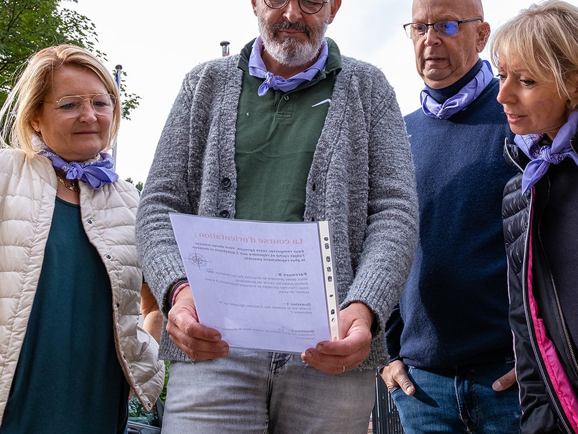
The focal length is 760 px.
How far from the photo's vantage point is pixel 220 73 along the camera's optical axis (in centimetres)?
239

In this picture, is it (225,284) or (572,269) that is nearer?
(225,284)

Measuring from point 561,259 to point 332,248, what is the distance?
0.90m

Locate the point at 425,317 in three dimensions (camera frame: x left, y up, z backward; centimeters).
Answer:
(-52, -38, -285)

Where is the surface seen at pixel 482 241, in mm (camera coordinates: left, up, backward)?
(-720, -93, -2780)

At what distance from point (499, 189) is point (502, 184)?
3 centimetres

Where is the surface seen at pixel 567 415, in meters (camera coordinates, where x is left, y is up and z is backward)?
(-0.82, -0.58, -2.20)

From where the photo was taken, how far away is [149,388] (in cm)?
265

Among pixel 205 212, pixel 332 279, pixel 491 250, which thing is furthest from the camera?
pixel 491 250

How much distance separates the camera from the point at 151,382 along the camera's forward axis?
266cm

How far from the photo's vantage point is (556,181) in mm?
2427

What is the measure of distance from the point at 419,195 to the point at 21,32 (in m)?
13.4

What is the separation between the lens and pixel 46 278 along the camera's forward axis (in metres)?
2.50

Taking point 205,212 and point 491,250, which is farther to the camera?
point 491,250

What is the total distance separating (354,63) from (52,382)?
137cm

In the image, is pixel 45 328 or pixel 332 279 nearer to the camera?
pixel 332 279

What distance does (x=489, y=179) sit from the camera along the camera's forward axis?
9.27 feet

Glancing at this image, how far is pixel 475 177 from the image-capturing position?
284 cm

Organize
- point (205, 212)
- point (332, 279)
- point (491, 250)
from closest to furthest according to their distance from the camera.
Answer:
1. point (332, 279)
2. point (205, 212)
3. point (491, 250)

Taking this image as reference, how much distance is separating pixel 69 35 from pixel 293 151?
1445 cm

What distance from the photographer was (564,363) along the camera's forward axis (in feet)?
7.44

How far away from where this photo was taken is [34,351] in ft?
7.93

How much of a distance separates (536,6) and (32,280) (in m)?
1.92
